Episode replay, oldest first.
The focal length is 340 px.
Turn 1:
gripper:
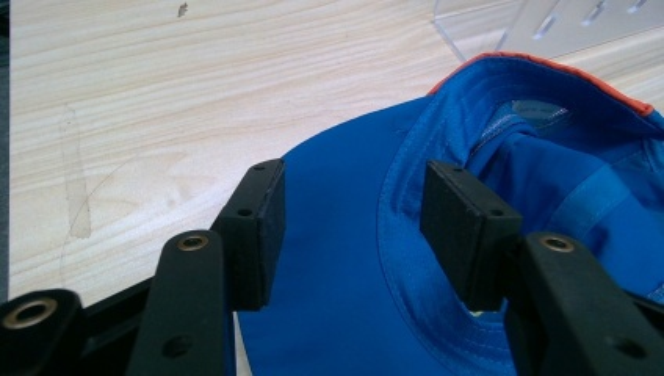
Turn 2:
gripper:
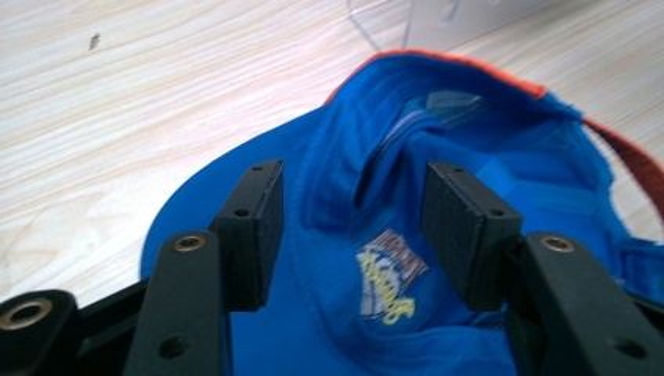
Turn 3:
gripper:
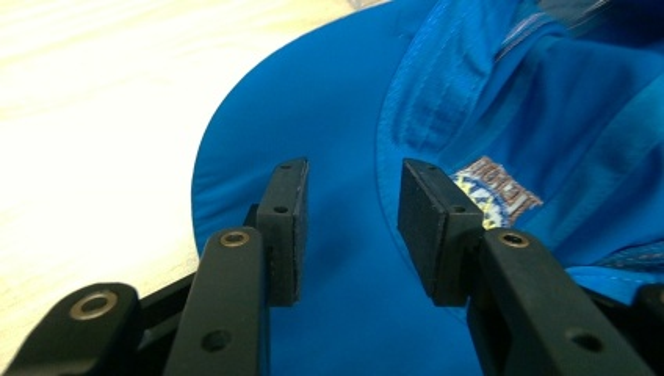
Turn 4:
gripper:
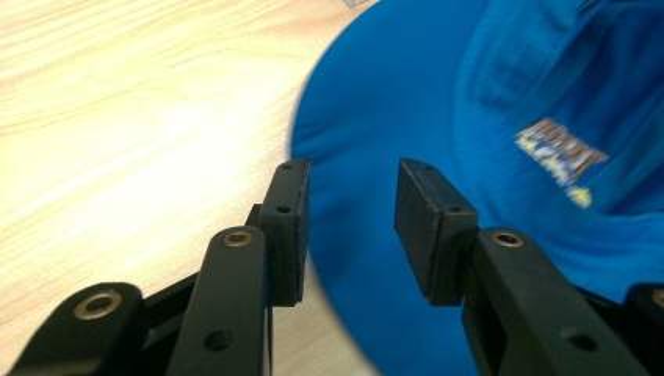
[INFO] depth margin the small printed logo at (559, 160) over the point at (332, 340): 22 millimeters
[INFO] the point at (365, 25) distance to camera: 165 millimeters
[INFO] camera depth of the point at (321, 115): 147 millimeters
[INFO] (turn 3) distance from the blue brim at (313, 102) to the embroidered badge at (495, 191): 91 millimeters
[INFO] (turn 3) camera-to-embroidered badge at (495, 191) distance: 152 millimeters
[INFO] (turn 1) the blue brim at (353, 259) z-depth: 163 millimeters
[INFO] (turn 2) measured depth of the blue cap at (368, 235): 171 millimeters
